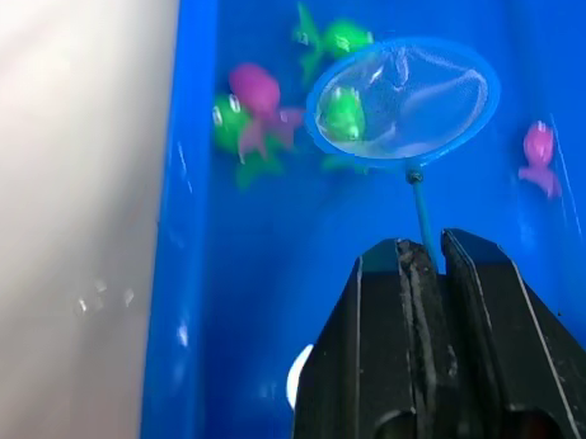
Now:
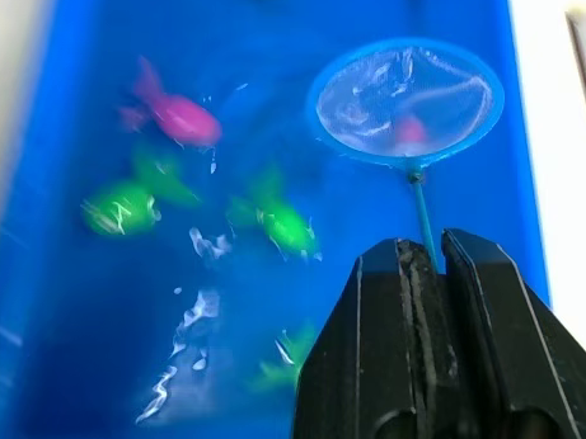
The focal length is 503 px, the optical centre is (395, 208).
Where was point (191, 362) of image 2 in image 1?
hidden
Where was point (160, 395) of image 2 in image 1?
hidden
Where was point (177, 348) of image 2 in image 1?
hidden
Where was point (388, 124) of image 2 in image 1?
moved
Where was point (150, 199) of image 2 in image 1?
moved
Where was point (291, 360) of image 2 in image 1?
hidden
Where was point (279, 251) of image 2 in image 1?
hidden
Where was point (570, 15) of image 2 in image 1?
out of view
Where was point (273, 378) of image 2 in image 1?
hidden
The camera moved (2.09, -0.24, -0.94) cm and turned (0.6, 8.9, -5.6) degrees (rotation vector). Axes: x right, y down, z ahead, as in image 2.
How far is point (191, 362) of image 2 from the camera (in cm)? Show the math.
Same point in image 1: hidden, so can't triangulate
Depth by eye ≈ 18.1 cm
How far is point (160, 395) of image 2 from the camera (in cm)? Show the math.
Same point in image 1: hidden, so can't triangulate
Depth by eye ≈ 17.2 cm
